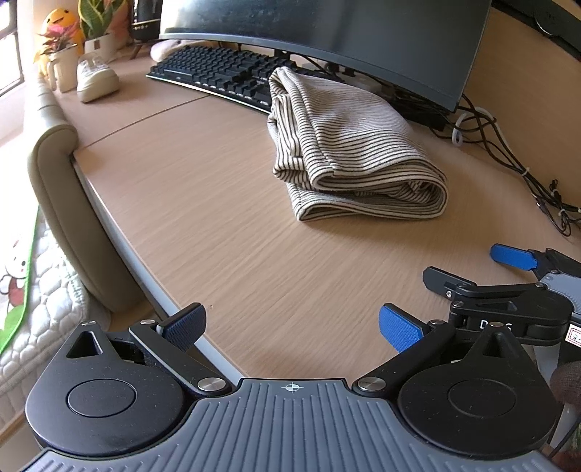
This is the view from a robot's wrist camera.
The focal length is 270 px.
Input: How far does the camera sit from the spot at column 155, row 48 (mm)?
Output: 632 millimeters
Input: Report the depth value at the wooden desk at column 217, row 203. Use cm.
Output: 24 centimeters
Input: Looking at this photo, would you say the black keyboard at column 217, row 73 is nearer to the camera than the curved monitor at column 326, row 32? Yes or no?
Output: No
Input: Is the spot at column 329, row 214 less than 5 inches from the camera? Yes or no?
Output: No
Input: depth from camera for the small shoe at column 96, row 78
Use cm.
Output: 38 centimeters
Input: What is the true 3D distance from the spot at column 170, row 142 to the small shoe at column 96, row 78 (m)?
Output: 0.32 meters
